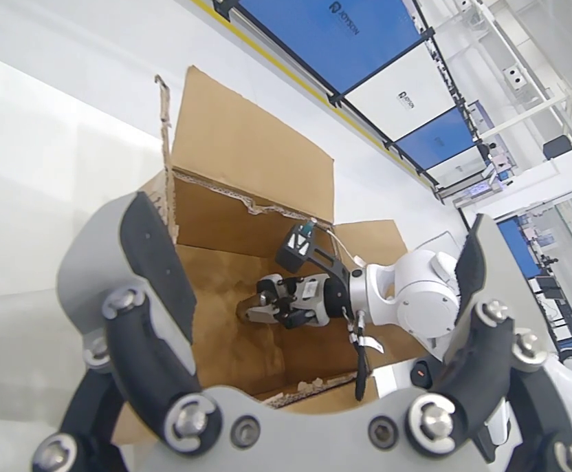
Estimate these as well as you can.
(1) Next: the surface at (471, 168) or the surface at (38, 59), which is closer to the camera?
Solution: The surface at (38, 59).
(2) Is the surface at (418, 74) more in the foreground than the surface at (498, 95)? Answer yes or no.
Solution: Yes.
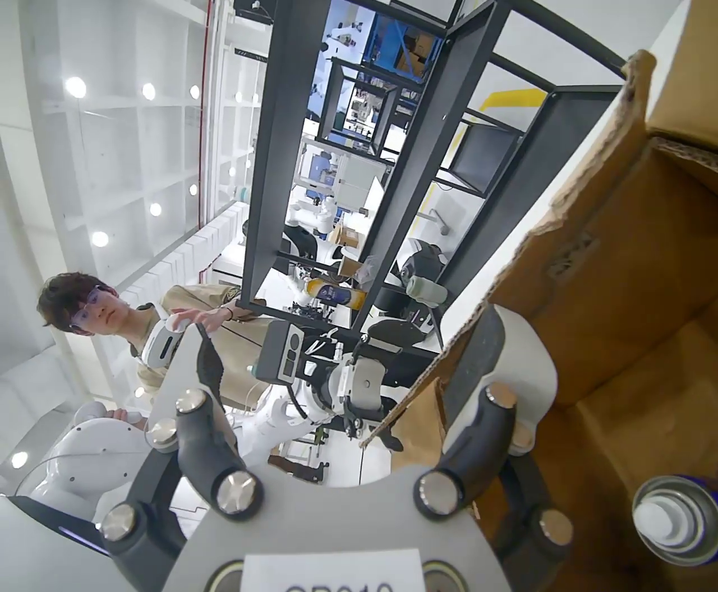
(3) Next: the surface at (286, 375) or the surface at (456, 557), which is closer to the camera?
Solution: The surface at (456, 557).
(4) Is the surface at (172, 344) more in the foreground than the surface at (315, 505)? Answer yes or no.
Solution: No.
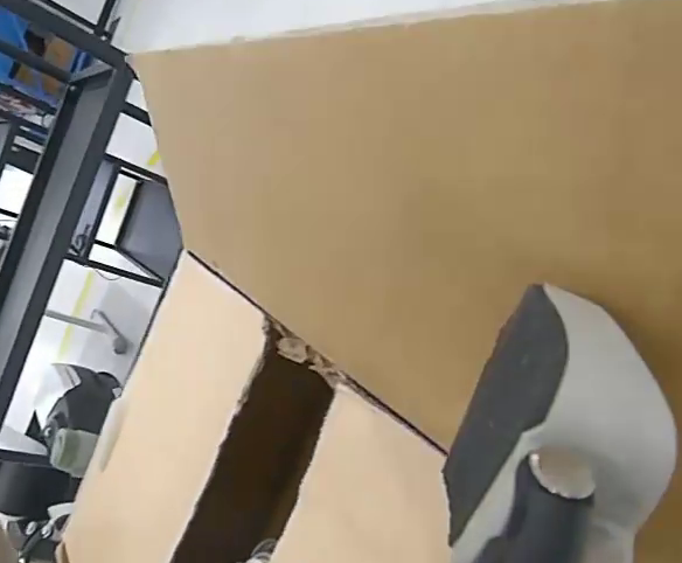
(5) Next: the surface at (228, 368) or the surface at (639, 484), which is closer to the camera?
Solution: The surface at (639, 484).
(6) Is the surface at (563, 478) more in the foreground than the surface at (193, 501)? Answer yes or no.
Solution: Yes.
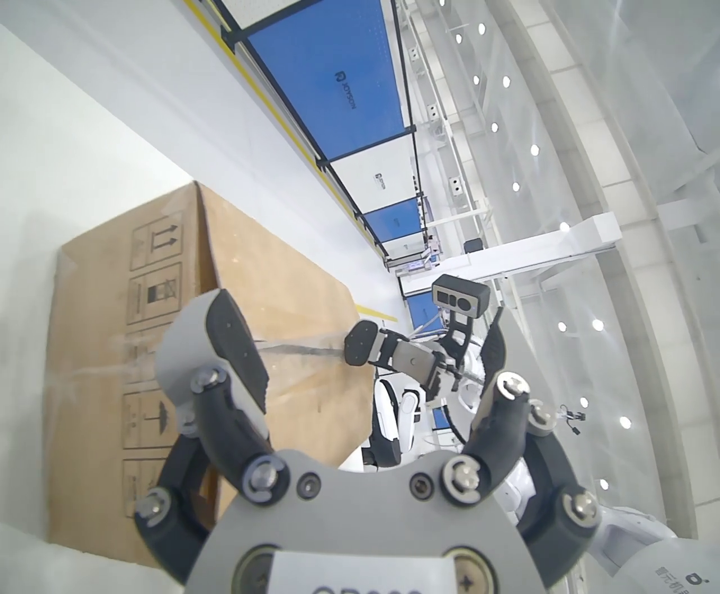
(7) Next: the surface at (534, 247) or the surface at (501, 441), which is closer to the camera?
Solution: The surface at (501, 441).
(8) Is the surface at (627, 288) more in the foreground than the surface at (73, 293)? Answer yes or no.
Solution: No.
